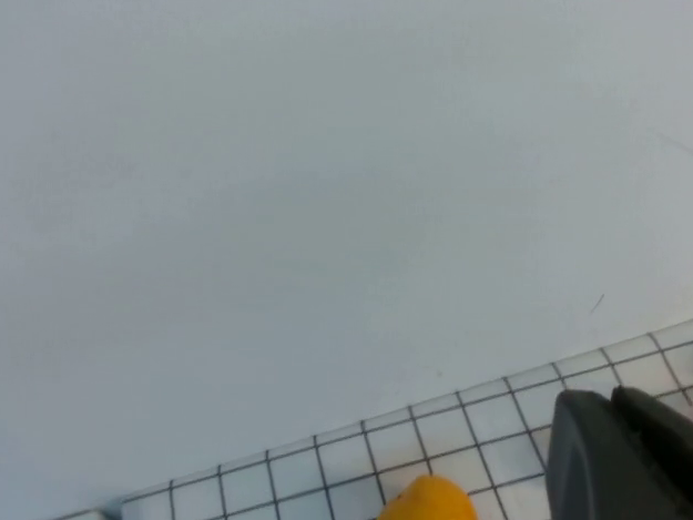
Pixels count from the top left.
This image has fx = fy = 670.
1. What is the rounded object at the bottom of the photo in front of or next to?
It is in front of the surface with the grid of dark lines.
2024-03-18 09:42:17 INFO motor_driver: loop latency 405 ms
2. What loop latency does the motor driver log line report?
405 ms
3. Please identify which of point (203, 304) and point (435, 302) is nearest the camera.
point (203, 304)
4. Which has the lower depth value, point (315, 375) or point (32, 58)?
point (32, 58)
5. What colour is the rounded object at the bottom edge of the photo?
Yellow-orange
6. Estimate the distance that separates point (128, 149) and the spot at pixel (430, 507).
36.6 centimetres
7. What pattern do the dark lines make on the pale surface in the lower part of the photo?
A grid of squares
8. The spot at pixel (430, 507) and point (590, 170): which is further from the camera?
the spot at pixel (430, 507)
